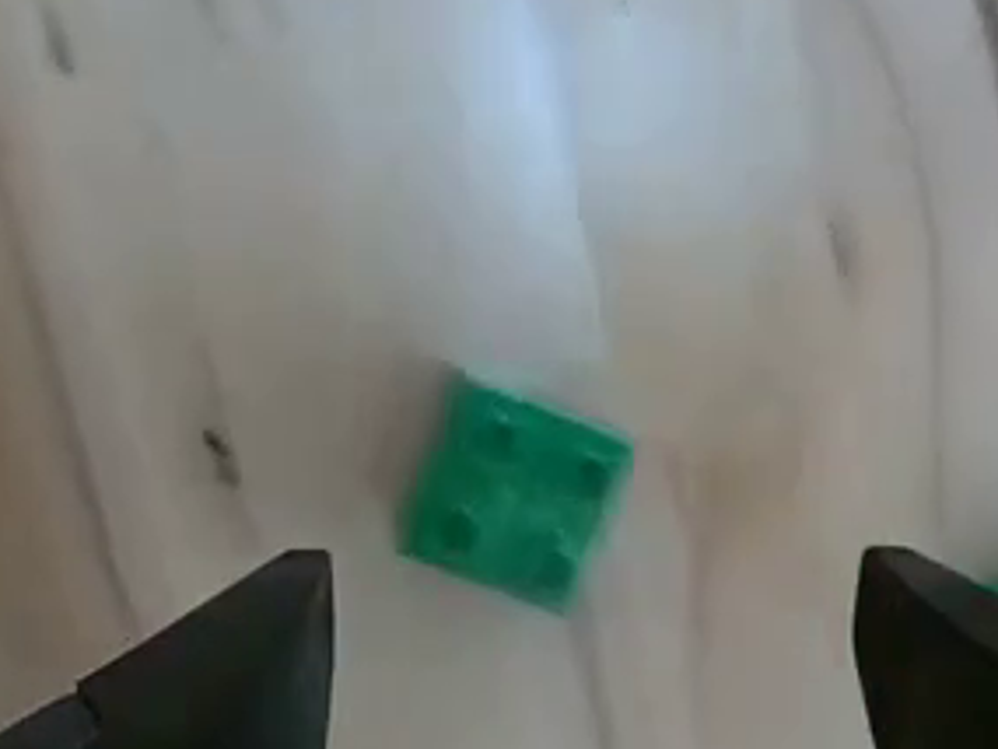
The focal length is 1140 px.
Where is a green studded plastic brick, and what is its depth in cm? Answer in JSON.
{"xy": [523, 474], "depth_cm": 18.9}
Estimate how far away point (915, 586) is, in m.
0.093
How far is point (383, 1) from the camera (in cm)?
19.6
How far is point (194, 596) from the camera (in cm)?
21.0
